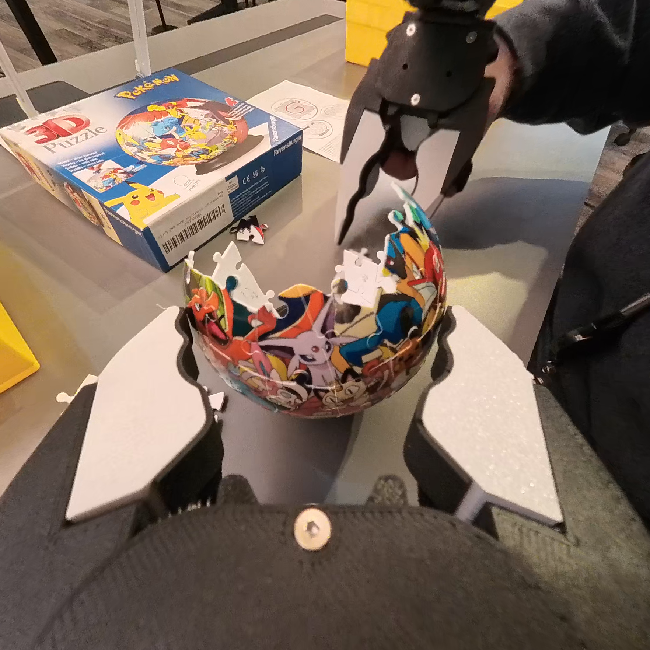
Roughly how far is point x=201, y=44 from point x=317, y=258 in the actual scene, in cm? ~56.4 cm
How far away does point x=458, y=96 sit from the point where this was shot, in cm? ~20.1 cm
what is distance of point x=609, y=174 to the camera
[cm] ~176.5 cm
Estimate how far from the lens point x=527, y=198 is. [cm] ~34.2 cm
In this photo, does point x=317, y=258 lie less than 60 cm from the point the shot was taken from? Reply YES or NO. YES
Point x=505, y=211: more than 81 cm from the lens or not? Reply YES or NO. NO
